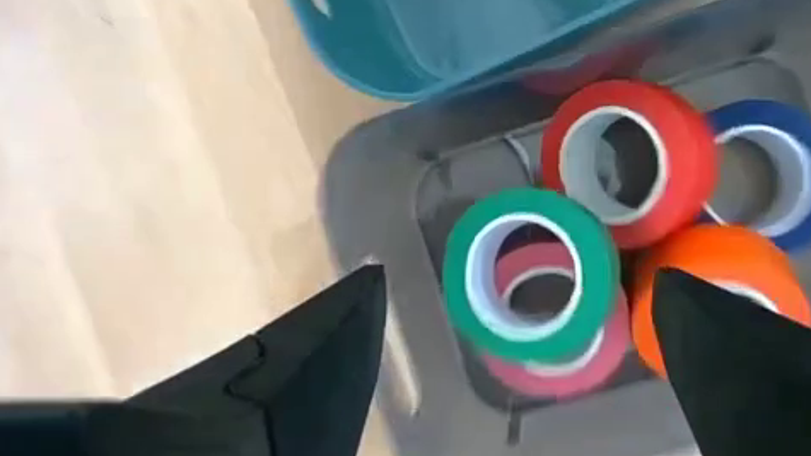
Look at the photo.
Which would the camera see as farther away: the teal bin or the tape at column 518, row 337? the teal bin
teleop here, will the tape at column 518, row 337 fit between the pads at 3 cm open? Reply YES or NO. NO
